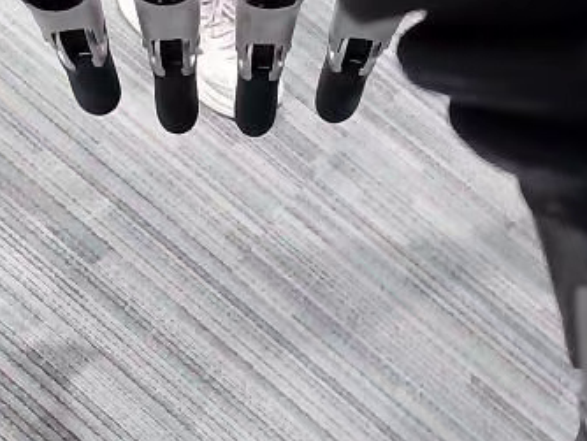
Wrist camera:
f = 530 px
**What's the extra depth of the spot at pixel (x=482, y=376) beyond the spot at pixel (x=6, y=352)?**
~16.9 centimeters

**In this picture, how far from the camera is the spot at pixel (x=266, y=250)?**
~64.0 centimeters

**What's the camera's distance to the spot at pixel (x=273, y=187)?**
~68.2 centimeters

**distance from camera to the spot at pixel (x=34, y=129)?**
~61.2 centimeters

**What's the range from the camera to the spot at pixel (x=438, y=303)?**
~68.9 centimeters

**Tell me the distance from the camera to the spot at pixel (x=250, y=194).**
~66.6 centimeters

